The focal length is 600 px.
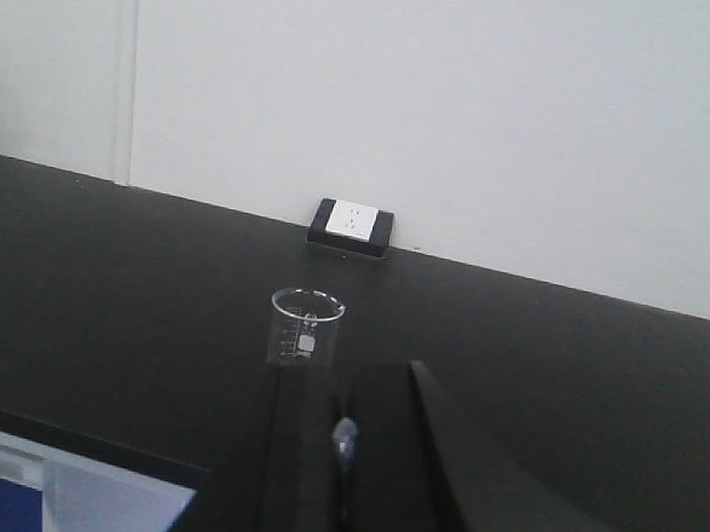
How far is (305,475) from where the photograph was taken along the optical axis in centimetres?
8.3

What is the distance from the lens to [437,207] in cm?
112.2

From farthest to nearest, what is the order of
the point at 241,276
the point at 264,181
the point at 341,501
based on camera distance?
the point at 264,181, the point at 241,276, the point at 341,501

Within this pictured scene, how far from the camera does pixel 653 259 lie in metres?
1.078

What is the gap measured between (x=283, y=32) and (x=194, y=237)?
16.16 inches

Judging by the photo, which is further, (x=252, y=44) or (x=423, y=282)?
(x=252, y=44)

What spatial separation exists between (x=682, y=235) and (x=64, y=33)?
3.967 feet

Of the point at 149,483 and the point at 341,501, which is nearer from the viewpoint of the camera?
the point at 341,501

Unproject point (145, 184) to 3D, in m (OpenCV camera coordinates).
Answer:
(-0.432, -0.169, 1.221)

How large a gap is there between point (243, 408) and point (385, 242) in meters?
0.567

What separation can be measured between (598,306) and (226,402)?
28.28 inches

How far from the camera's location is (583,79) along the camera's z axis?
39.67 inches

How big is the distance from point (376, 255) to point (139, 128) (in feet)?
1.791

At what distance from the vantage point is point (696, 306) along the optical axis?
109.0 cm

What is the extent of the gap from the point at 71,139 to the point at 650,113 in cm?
109.7

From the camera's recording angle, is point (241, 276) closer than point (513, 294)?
Yes

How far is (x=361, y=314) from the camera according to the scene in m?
0.833

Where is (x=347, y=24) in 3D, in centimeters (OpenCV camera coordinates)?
(-1.3, -42.9, 105.0)

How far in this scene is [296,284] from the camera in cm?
89.4

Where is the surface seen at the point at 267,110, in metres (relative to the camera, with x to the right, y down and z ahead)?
(-0.166, -0.297, 1.125)

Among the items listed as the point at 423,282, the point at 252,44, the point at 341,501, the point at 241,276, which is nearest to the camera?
the point at 341,501

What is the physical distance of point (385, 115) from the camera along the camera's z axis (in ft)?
3.563

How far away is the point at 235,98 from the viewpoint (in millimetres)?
1129
